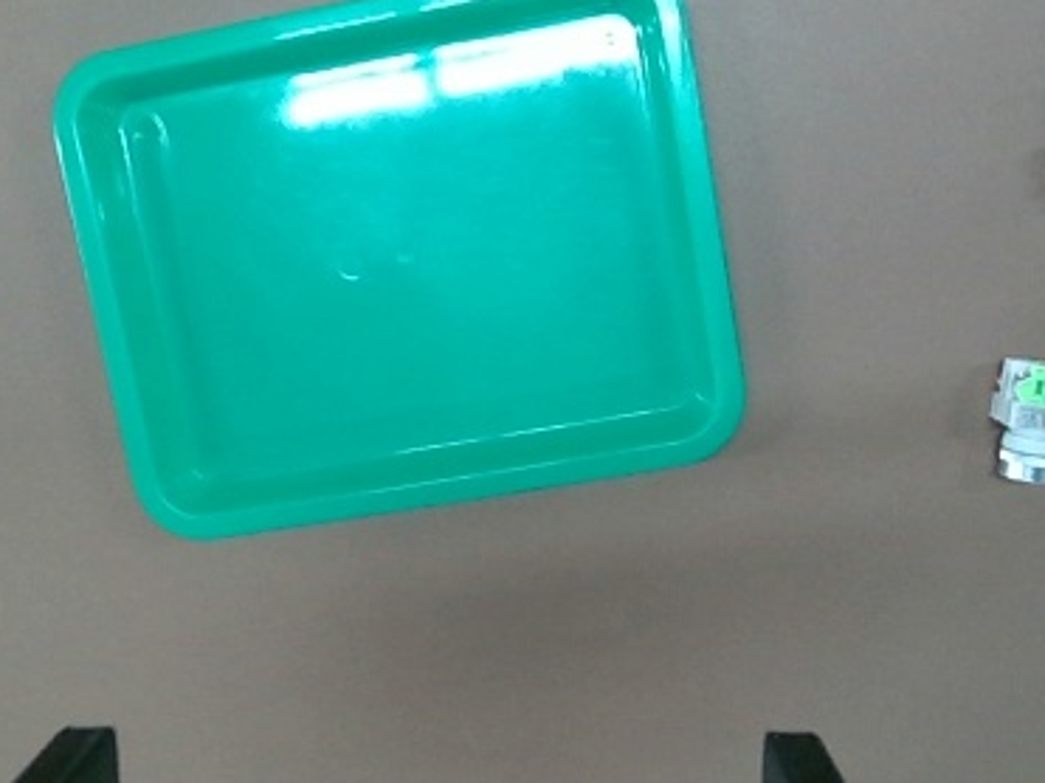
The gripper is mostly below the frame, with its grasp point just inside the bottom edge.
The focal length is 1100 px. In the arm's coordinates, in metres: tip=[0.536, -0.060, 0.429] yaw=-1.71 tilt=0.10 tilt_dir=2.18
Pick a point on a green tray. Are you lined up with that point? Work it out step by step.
Green tray: pixel (401, 246)
Where the gripper would land: (554, 333)
Gap right in the picture: about -0.082 m
Gap up in the picture: about 0.048 m
Picture right, in the arm's axes = (cos(yaw), sin(yaw)) = (cos(-1.71), sin(-1.71)) = (-0.139, -0.990)
Picture up, in the arm's axes = (-sin(yaw), cos(yaw)) = (0.990, -0.139)
Move = gap right * picture right + gap up * picture up = -0.082 * (-0.139, -0.990) + 0.048 * (0.990, -0.139) = (0.059, 0.075) m
Target = tip + move = (0.536, -0.060) + (0.059, 0.075) = (0.595, 0.015) m
Length of the move = sqrt(0.059^2 + 0.075^2) = 0.095 m
Lined up (within 0.02 m)? 0.095 >= 0.02, so no
